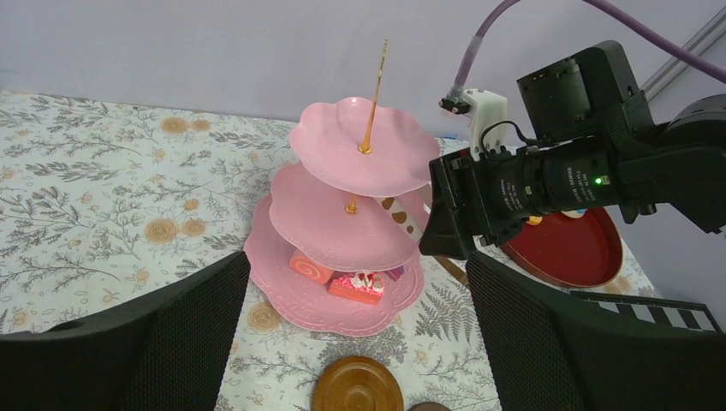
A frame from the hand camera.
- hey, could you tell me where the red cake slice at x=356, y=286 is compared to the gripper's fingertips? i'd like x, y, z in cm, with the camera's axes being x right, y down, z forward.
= [-0.9, 8.2, 33.1]
